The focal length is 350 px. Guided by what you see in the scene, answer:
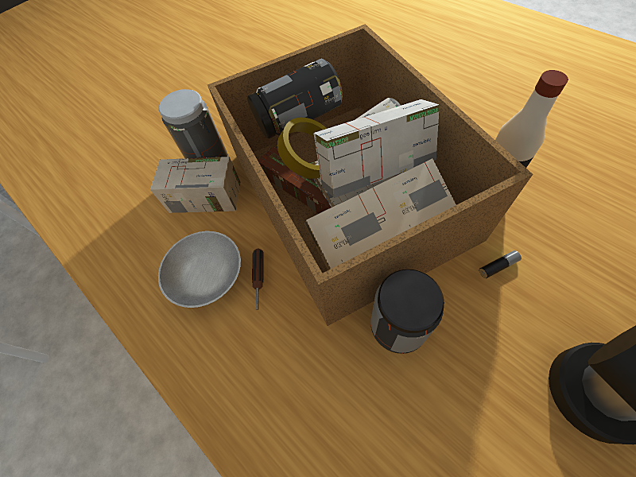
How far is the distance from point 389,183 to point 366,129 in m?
0.08

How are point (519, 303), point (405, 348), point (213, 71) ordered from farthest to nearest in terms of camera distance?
1. point (213, 71)
2. point (519, 303)
3. point (405, 348)

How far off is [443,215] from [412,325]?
0.13 meters

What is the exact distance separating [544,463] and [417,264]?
0.929 feet

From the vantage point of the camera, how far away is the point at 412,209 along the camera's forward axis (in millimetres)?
489

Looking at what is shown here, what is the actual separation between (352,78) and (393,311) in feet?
1.60

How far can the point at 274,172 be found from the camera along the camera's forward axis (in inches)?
24.69

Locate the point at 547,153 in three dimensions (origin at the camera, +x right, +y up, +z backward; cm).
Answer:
(43.5, 16.2, -65.5)

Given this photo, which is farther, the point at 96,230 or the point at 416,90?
the point at 96,230

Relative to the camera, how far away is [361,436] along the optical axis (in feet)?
1.49

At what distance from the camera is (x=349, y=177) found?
478 mm

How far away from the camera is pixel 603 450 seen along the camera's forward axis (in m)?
0.42

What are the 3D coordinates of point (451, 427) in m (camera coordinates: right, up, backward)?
(0.173, -0.246, -0.450)

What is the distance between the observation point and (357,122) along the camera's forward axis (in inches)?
18.66

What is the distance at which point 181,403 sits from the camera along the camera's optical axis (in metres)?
0.49

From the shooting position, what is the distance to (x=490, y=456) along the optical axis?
0.43 metres

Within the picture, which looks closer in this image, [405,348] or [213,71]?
[405,348]
